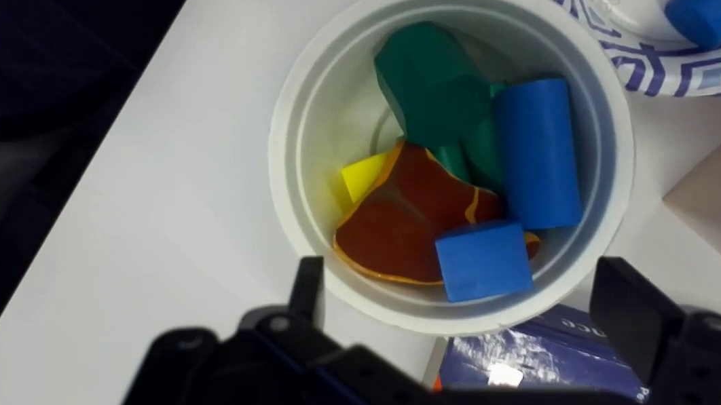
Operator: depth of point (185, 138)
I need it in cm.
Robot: Around 29.3 cm.
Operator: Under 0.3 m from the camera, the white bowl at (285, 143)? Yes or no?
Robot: Yes
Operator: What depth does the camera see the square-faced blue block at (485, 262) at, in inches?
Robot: That's 8.7 in.
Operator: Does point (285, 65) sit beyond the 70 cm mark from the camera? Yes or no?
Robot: No
